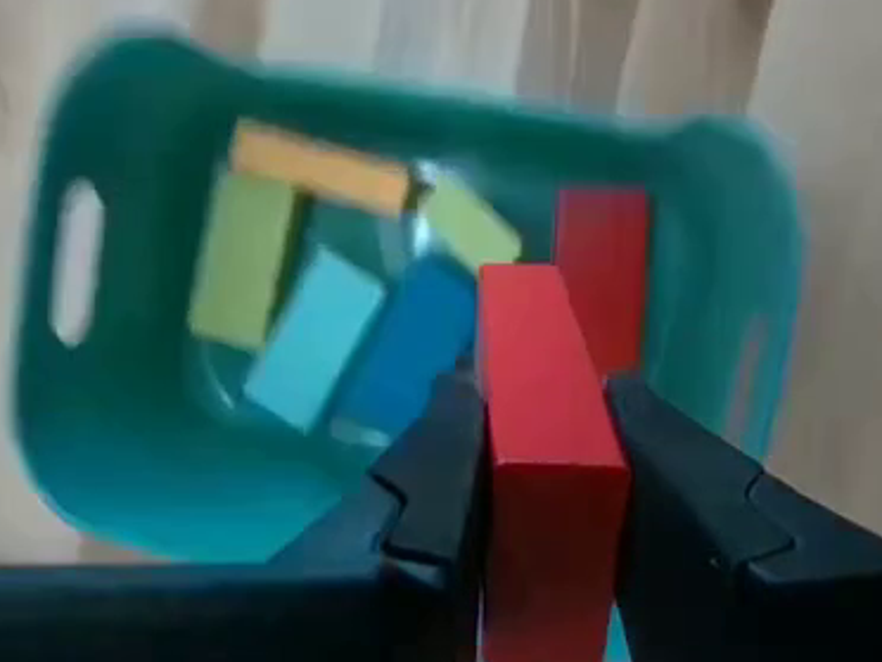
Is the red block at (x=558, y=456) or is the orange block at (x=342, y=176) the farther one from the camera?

The orange block

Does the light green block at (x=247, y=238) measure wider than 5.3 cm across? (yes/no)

No

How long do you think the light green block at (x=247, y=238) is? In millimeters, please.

Roughly 61 mm

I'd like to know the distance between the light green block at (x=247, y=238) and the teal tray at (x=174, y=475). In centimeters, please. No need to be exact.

Roughly 9 cm

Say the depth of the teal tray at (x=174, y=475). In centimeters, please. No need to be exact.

Roughly 26 cm

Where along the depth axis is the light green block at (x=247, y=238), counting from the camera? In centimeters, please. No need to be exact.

Roughly 27 cm

